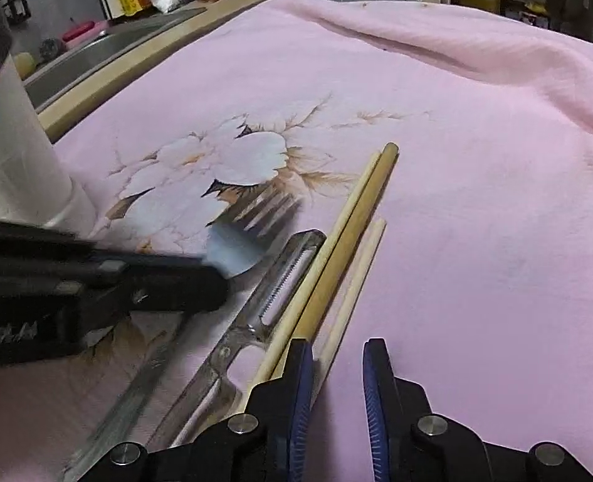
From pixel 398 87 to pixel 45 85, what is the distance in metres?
0.749

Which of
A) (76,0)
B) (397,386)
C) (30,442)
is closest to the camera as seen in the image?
(397,386)

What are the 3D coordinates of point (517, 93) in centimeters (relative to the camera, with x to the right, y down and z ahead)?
(14.8, -10.2, 21.8)

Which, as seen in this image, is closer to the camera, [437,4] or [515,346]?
[515,346]

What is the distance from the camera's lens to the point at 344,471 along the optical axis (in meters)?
0.098

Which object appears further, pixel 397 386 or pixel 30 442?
pixel 30 442

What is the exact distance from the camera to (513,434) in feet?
0.298

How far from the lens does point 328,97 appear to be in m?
0.247

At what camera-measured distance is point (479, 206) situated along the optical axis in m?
0.159

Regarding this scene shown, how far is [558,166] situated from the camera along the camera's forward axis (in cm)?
16.5

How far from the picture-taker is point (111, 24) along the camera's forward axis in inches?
28.75

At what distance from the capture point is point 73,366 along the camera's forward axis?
143 millimetres

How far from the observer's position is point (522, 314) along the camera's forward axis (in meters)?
0.118

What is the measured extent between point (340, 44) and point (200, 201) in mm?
204

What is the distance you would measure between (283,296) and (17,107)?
0.166m

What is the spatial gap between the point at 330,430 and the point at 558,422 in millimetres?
72

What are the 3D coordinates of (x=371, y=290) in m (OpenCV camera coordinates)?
(0.028, 0.019, 0.142)

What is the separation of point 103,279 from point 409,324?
10.3 cm

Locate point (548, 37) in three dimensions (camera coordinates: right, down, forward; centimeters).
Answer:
(17.1, -14.5, 19.9)

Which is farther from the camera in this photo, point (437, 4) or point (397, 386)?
point (437, 4)

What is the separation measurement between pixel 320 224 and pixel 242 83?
0.174 metres

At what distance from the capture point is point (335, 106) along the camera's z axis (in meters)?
0.238

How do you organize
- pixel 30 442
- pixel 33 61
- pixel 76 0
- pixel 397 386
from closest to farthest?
pixel 397 386 → pixel 30 442 → pixel 33 61 → pixel 76 0
